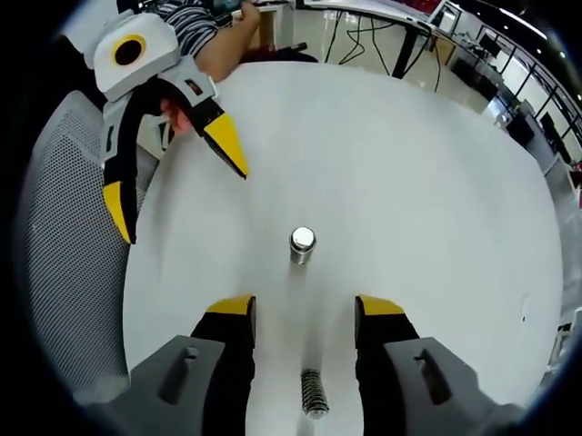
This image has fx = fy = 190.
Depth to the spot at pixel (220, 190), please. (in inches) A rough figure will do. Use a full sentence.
In camera coordinates, the spot at pixel (220, 190) has a depth of 7 in.
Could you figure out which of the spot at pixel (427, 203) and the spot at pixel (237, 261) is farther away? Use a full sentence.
Of the spot at pixel (427, 203) and the spot at pixel (237, 261), the camera is farther from the spot at pixel (427, 203).
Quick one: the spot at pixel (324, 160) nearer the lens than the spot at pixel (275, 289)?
no
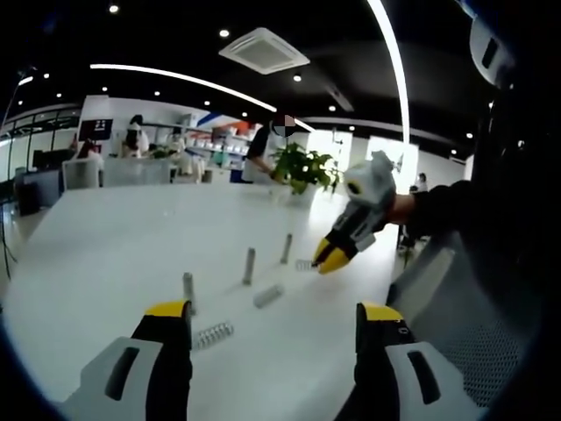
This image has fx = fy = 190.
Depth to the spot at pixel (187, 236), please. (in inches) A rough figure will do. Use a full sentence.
In camera coordinates, the spot at pixel (187, 236) has a depth of 16 in.
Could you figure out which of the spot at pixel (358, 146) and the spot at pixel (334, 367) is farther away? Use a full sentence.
Of the spot at pixel (358, 146) and the spot at pixel (334, 367), the camera is farther from the spot at pixel (358, 146).
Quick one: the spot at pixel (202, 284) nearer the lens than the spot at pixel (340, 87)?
yes
